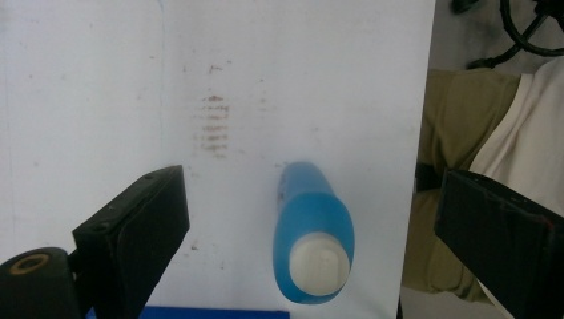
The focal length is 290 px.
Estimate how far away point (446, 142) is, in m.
0.435
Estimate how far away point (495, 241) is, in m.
0.073
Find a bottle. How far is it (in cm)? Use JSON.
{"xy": [313, 230], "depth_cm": 16.4}
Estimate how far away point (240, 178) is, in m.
0.340
